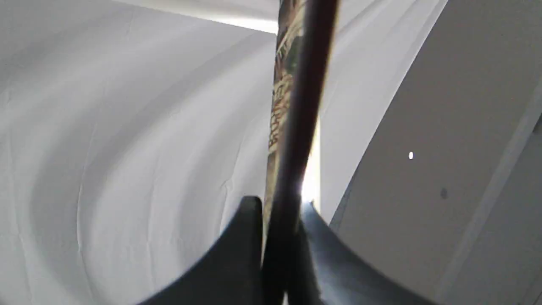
Q1. Please determine whether the surface at (x=52, y=132) is closer to the camera than the surface at (x=422, y=178). True or false?
A1. true

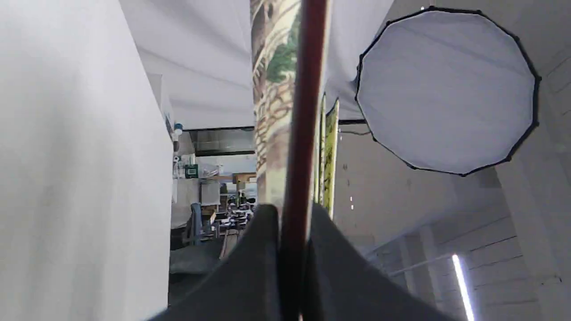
Q2. Please determine whether the surface at (x=228, y=104) is closer to the camera than the surface at (x=569, y=67). True or false?
A2. true

